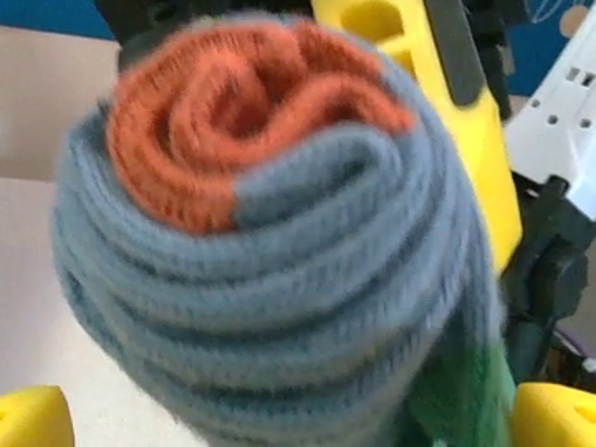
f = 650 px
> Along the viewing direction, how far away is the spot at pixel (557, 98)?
approx. 15.0 in
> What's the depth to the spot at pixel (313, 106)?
approx. 2.6 in
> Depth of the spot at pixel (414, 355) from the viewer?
approx. 2.9 in
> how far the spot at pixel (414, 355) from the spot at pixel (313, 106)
approx. 1.1 in
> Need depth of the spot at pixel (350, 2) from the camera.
approx. 4.5 in
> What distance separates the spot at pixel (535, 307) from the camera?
approx. 15.1 in
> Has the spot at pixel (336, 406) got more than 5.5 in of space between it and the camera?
no
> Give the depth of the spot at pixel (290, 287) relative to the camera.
approx. 2.5 in
